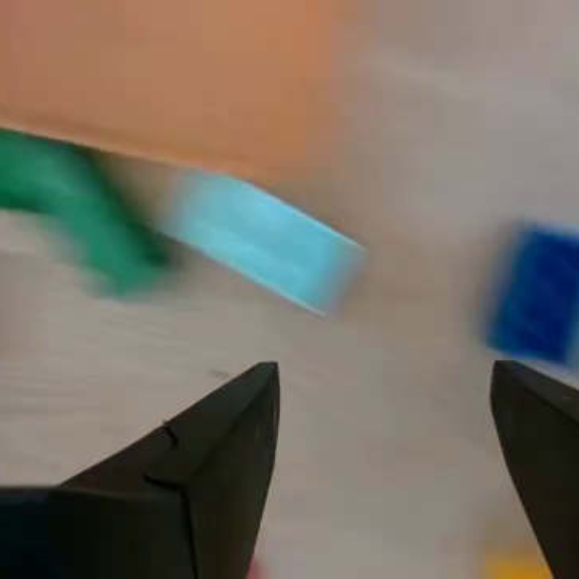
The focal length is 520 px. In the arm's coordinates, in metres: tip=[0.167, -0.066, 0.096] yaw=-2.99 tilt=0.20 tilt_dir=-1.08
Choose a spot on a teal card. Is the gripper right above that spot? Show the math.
Teal card: at (267, 242)
Going straight down, the gripper lands at: (376, 293)
Offset right in the picture ≈ -0.043 m
Offset up in the picture ≈ 0.022 m
Picture right, in the arm's axes = (cos(yaw), sin(yaw)) = (cos(-2.99), sin(-2.99)) = (-0.989, -0.151)
Picture up, in the arm's axes = (-sin(yaw), cos(yaw)) = (0.151, -0.989)
Move = offset right × picture right + offset up × picture up = -0.043 × (-0.989, -0.151) + 0.022 × (0.151, -0.989) = (0.046, -0.015) m
New position = tip + move = (0.167, -0.066) + (0.046, -0.015) = (0.213, -0.081) m
Length of the move = √(0.046² + (-0.015)²) = 0.048 m
Lined up (within 0.02 m)? 0.048 ≥ 0.02, so no
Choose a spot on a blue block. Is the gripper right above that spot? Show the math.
Blue block: at (544, 293)
Going straight down, the gripper lands at: (376, 293)
Offset right in the picture ≈ 0.064 m
Offset up in the picture ≈ 0.003 m
Picture right, in the arm's axes = (cos(yaw), sin(yaw)) = (cos(-2.99), sin(-2.99)) = (-0.989, -0.151)
Picture up, in the arm's axes = (-sin(yaw), cos(yaw)) = (0.151, -0.989)
Move = offset right × picture right + offset up × picture up = 0.064 × (-0.989, -0.151) + 0.003 × (0.151, -0.989) = (-0.063, -0.013) m
New position = tip + move = (0.167, -0.066) + (-0.063, -0.013) = (0.104, -0.079) m
Length of the move = √((-0.063)² + (-0.013)²) = 0.064 m
Lined up (within 0.02 m)? 0.064 ≥ 0.02, so no
